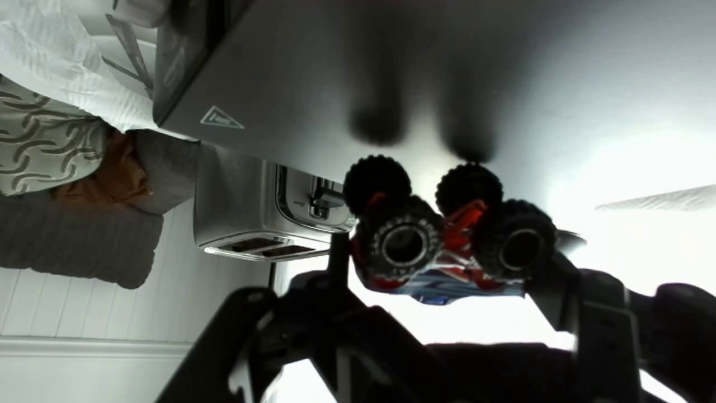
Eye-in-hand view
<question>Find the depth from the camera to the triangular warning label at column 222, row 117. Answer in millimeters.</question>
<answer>~153 mm</answer>
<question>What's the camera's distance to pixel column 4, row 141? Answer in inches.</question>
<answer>~48.2 in</answer>
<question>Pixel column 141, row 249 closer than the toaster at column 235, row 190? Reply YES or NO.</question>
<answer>NO</answer>
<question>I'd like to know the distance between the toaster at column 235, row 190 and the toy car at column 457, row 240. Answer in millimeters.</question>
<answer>~389 mm</answer>
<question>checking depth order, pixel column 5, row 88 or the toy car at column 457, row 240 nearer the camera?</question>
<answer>the toy car at column 457, row 240</answer>
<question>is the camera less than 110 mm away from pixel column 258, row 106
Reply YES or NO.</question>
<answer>NO</answer>
